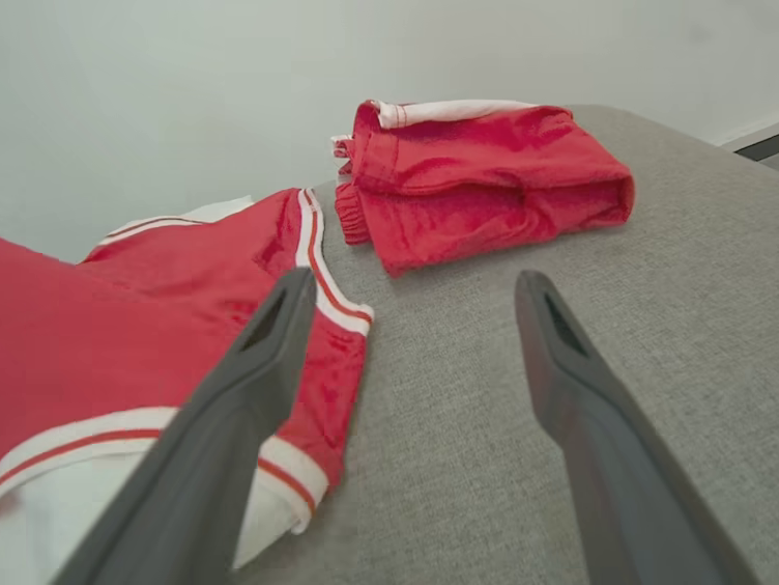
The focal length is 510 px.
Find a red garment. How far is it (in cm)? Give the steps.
Position in the image: (467, 187)
Edges: (337, 199), (594, 139)
Span in pixels = sqrt((594 - 337)**2 + (199 - 139)**2) = 264 px
Physical span ~ 14.8 cm
Depth = focal length * physical span / span in pixels = 510 * 14.8 / 264 = 28.6 cm
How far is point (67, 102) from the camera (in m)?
0.565
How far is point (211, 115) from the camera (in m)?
0.610
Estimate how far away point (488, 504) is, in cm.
17.0
